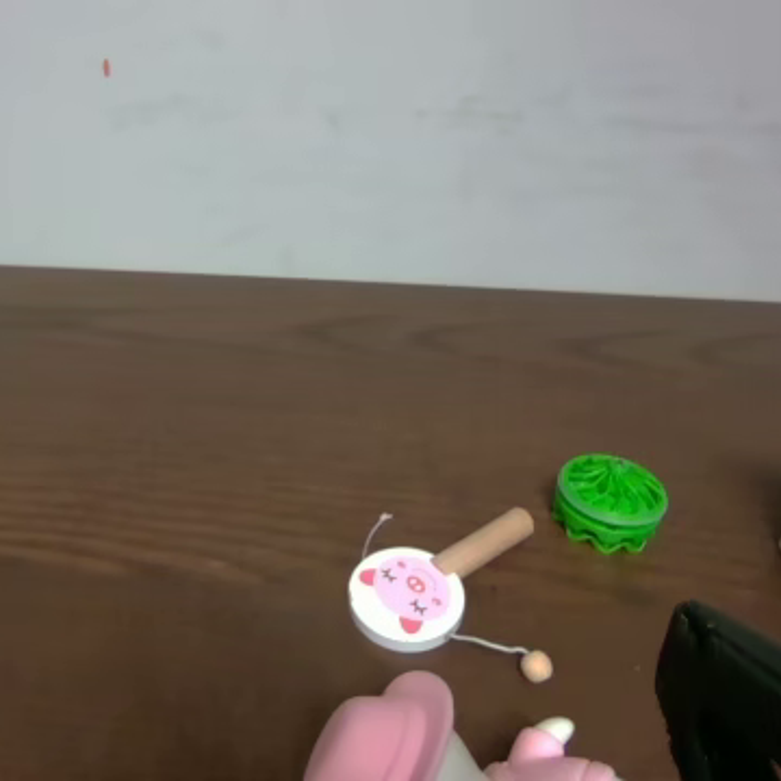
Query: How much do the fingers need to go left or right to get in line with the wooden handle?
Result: The left/right displacement of the wooden handle relative to the tool tip is 0.093 metres right.
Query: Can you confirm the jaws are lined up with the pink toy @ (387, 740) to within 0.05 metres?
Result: no
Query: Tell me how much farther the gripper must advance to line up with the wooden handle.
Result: Along the gripper's pointing direction, the wooden handle lies ahead of the fingertips by 0.203 metres.
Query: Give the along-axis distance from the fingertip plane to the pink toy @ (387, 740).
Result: The along-axis distance from the fingertips to the pink toy @ (387, 740) works out to 0.066 metres.
